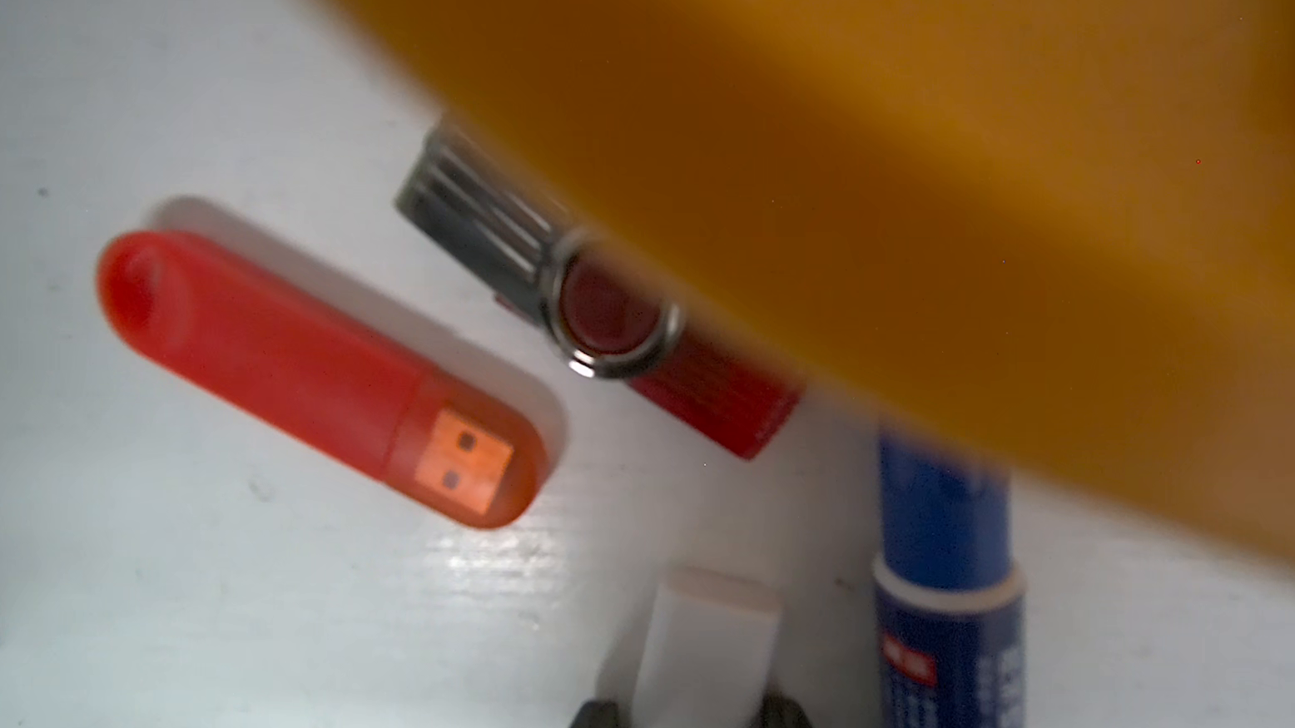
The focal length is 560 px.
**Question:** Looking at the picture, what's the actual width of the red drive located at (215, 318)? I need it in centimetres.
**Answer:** 1.7

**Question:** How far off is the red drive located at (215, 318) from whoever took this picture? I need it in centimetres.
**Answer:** 7.3

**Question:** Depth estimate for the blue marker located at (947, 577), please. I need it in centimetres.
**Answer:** 7.3

